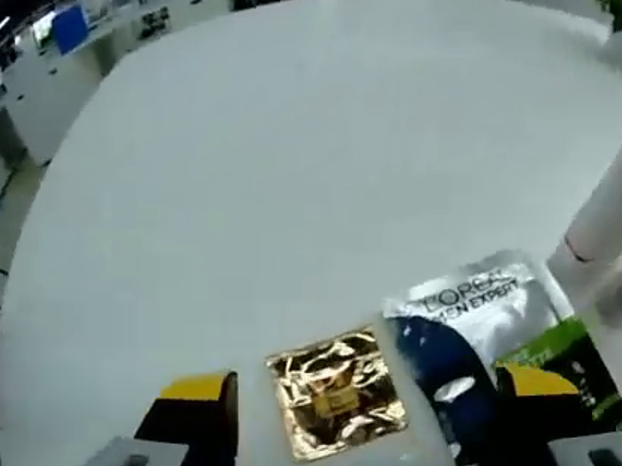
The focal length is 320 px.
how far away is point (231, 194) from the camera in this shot 26.0 centimeters
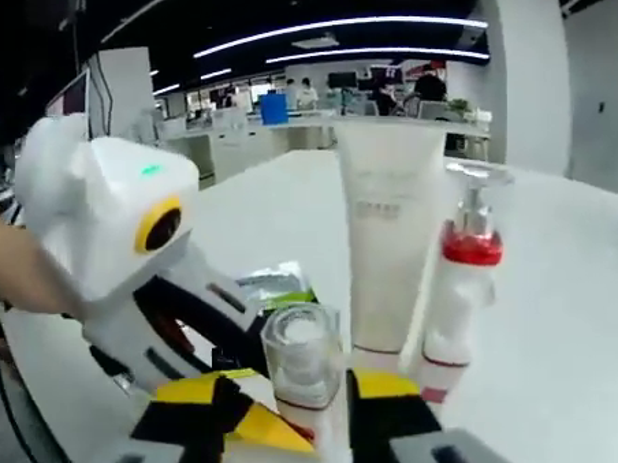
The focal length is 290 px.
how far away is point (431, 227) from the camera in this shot 15.2 centimeters
